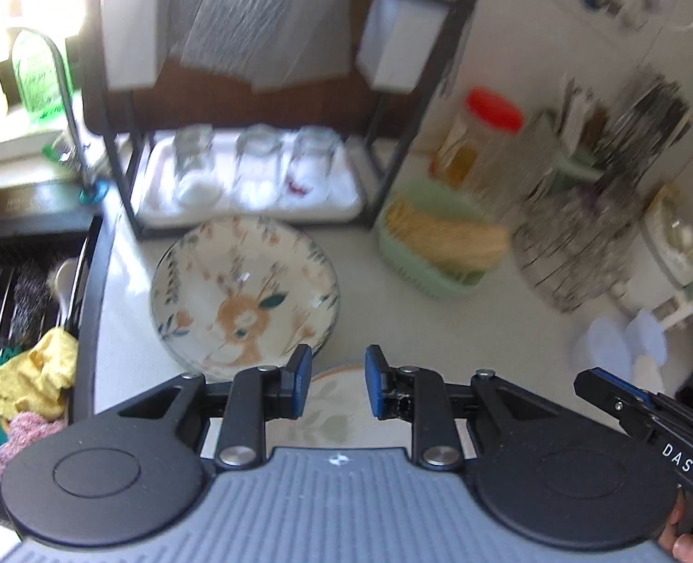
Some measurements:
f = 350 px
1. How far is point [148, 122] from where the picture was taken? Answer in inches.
12.1 inches
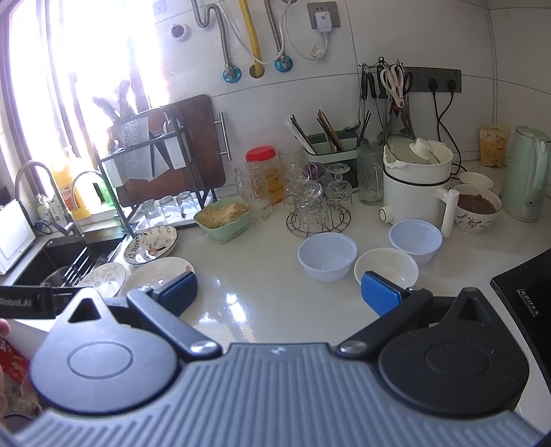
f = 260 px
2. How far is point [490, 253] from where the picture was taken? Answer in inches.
16.7 inches
